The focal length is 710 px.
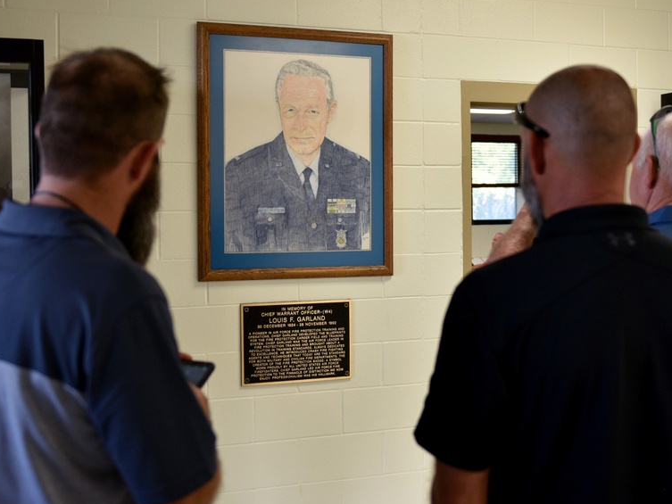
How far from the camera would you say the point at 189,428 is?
44.1 inches

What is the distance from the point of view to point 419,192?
353 cm

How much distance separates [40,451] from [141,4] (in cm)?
251

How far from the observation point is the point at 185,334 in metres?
3.24

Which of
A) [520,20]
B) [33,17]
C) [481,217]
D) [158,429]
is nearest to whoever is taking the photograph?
[158,429]

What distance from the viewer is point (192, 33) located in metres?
3.22

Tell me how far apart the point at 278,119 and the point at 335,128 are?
10.8 inches

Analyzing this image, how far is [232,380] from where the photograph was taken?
329cm

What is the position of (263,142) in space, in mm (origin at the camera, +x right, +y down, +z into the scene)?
(-333, -506, 3306)

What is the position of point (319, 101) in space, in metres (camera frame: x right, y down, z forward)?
(-0.08, -0.71, 3.38)

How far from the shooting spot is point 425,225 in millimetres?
3548

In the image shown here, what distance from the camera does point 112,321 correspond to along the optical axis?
1.07m

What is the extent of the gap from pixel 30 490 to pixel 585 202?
3.44 ft

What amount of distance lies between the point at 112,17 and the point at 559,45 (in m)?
2.21

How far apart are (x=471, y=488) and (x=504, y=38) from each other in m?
2.88

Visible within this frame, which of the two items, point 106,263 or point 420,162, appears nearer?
point 106,263

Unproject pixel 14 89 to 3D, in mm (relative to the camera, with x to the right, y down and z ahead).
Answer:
(-1342, -678, 3019)

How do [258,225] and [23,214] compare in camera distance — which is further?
[258,225]

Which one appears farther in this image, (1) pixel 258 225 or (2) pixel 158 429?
(1) pixel 258 225

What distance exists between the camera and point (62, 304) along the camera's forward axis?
3.51 ft

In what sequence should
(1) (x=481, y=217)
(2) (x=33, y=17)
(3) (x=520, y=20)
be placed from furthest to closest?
(1) (x=481, y=217), (3) (x=520, y=20), (2) (x=33, y=17)

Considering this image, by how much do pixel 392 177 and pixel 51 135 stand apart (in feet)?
7.90

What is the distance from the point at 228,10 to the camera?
3250 millimetres
